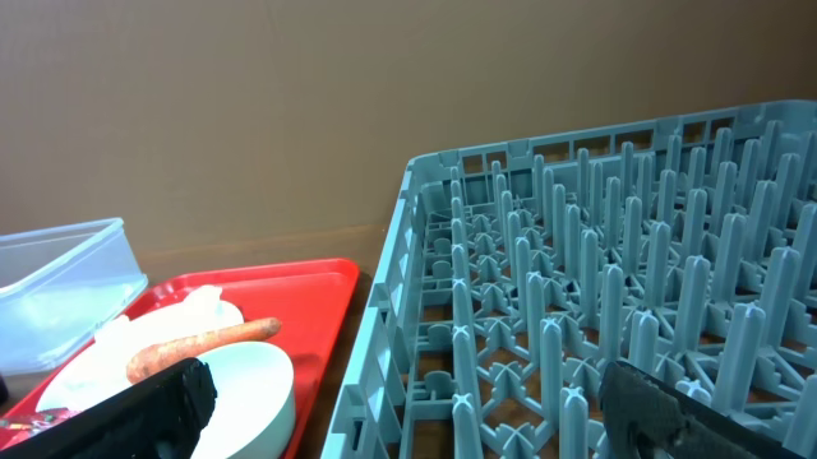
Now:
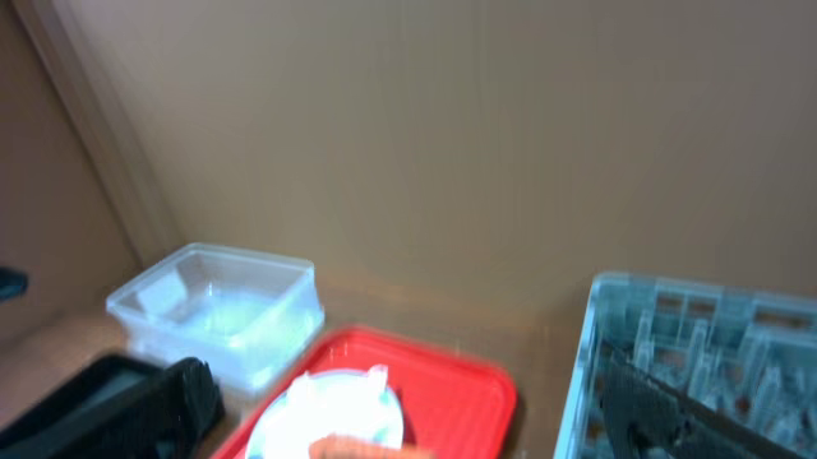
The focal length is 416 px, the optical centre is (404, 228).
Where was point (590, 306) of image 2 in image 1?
[407, 172]
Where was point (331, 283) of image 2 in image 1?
[154, 256]
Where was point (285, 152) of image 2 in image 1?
[67, 105]
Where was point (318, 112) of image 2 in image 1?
[100, 46]
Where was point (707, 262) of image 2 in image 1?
[491, 118]
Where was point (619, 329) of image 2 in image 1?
[442, 202]
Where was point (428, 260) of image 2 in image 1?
[257, 195]
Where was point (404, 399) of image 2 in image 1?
[244, 310]
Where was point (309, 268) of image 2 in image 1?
[115, 219]
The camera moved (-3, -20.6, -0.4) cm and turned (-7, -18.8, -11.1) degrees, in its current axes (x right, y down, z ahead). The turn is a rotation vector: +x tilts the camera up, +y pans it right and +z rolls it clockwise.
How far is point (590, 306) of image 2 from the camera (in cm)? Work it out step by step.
Match in image 1: (407, 172)
Lens distortion: small
With the camera's turn undone = (407, 172) rotated by (7, 18.8, 11.1) degrees = (568, 129)
Shift in y = 129 - 306 = -177 px
Pixels from centre = 129 - 228 = -99 px
Depth = (focal length × move down - pixels from centre × move ahead) / shift = (416 × (-20.6) - (-99) × (-0.4)) / (-177) = (-8569.6 - 39.6) / (-177) = -8609.2 / (-177) = 48.6 cm
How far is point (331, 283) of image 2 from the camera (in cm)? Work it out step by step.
Match in image 1: (154, 256)
Lens distortion: small
With the camera's turn undone = (154, 256) rotated by (7, 18.8, 11.1) degrees = (317, 174)
Shift in y = 174 - 283 = -109 px
Pixels from centre = 174 - 228 = -54 px
Depth = (focal length × move down - pixels from centre × move ahead) / shift = (416 × (-20.6) - (-54) × (-0.4)) / (-109) = (-8569.6 - 21.6) / (-109) = -8591.2 / (-109) = 78.8 cm
